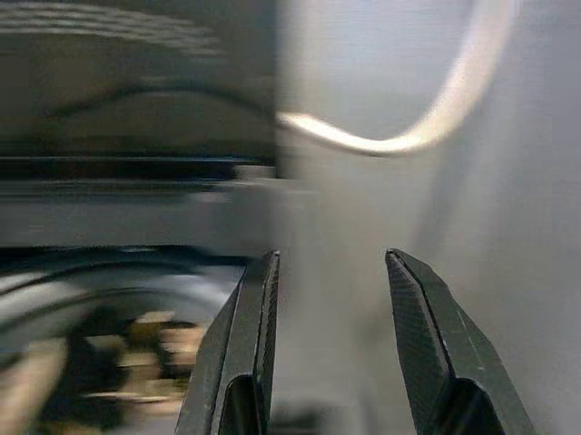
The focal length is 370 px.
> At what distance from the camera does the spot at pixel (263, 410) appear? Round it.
7 centimetres or so.
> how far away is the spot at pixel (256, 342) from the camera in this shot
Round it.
It's about 7 centimetres away.
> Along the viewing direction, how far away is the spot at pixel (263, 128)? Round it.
39 centimetres from the camera.
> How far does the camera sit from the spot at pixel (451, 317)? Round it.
8 centimetres or so.
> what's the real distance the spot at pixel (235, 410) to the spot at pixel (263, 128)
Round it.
That's roughly 35 centimetres.
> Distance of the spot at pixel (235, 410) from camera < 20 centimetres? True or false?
true
